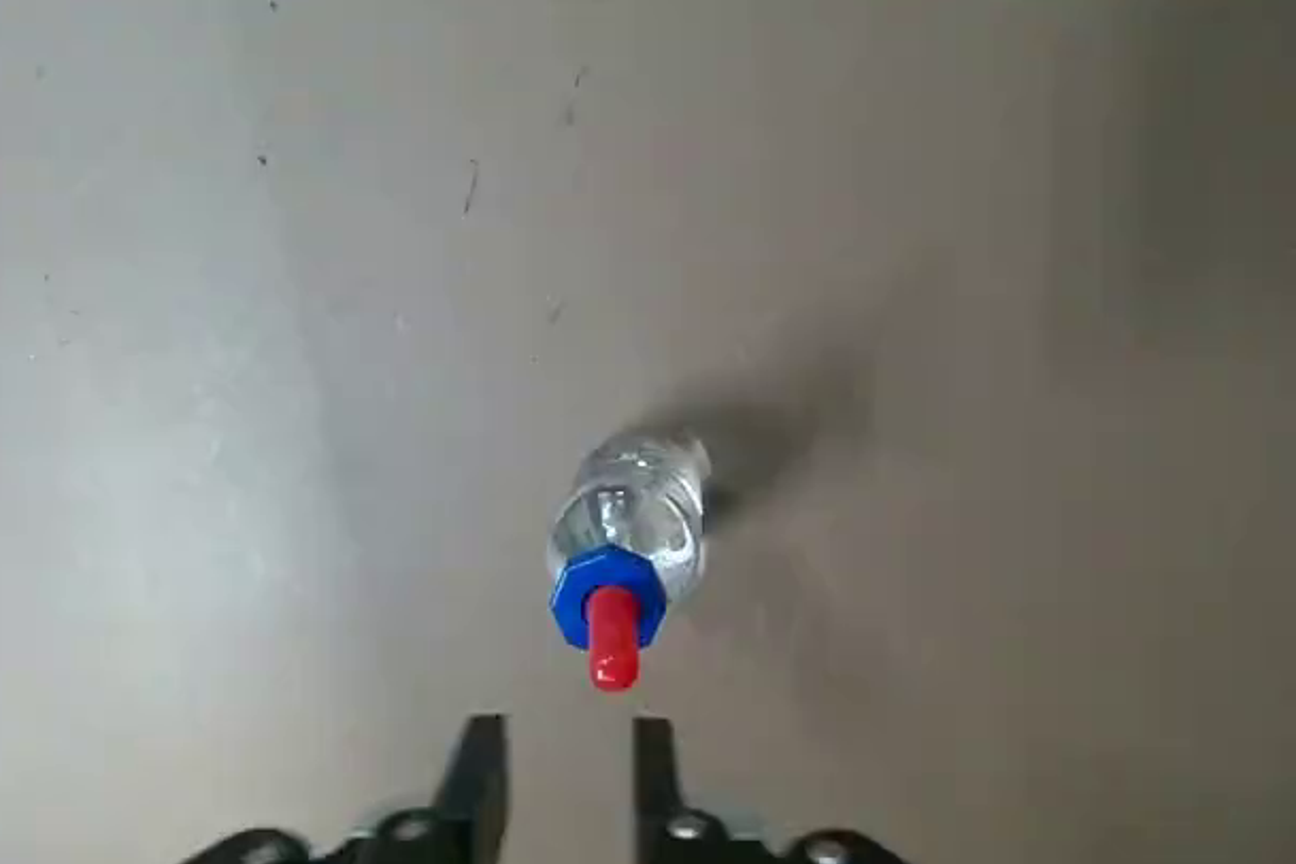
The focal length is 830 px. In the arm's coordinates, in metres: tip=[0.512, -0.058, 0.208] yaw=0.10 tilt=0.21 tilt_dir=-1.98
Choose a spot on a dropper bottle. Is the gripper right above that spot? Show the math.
Dropper bottle: at (630, 526)
Where the gripper would land: (634, 517)
Offset right in the image: about -0.001 m
Offset up in the image: about -0.004 m
Image right, in the arm's axes = (cos(yaw), sin(yaw)) = (cos(0.10), sin(0.10)) = (0.995, 0.100)
Image up, in the arm's axes = (-sin(yaw), cos(yaw)) = (-0.100, 0.995)
Move = offset right * image right + offset up * image up = -0.001 * (0.995, 0.100) + (-0.004) * (-0.100, 0.995) = (-0.001, -0.004) m
Target = tip + move = (0.512, -0.058) + (-0.001, -0.004) = (0.511, -0.062) m
Distance to move = sqrt((-0.001)^2 + (-0.004)^2) = 0.004 m
Lined up (within 0.02 m)? 0.004 < 0.02, so yes
